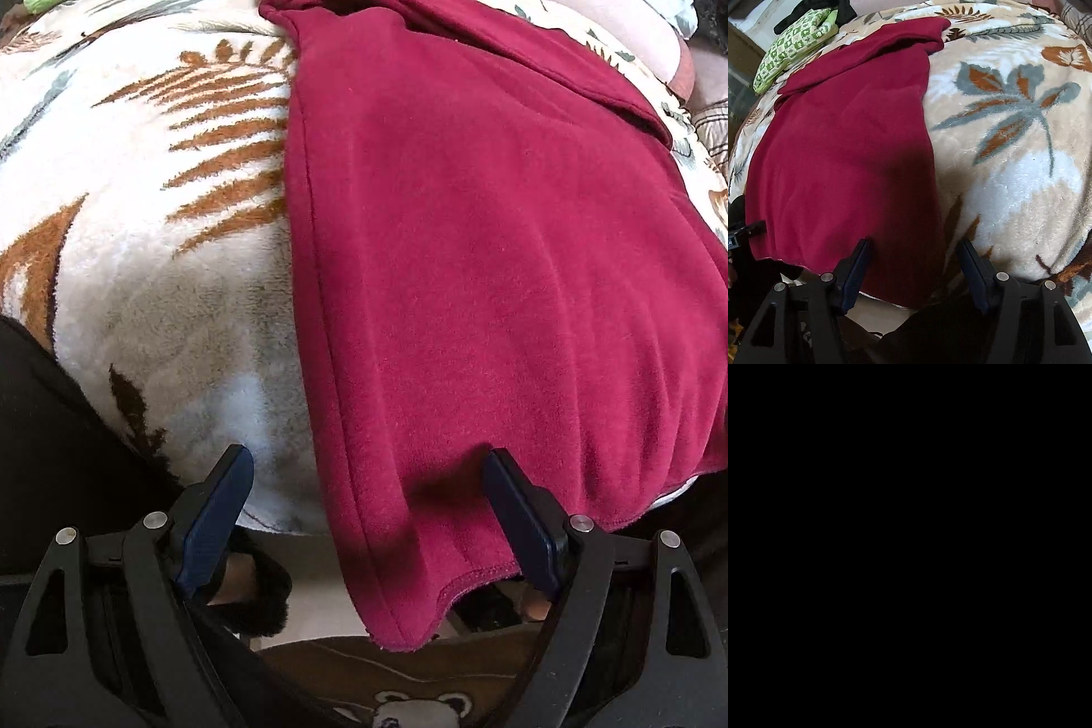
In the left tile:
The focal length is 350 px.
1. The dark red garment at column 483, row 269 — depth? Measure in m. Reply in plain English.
The z-distance from the camera to the dark red garment at column 483, row 269 is 0.113 metres.
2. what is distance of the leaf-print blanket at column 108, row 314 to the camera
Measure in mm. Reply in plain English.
The estimated depth of the leaf-print blanket at column 108, row 314 from the camera is 104 millimetres.
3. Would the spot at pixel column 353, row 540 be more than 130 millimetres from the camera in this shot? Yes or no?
No.
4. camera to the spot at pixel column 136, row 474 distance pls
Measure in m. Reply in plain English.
From where the picture was taken, the spot at pixel column 136, row 474 is about 0.131 metres away.
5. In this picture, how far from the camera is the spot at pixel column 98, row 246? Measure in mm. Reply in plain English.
The spot at pixel column 98, row 246 has a depth from the camera of 99 millimetres.
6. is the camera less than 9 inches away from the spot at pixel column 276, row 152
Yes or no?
Yes.
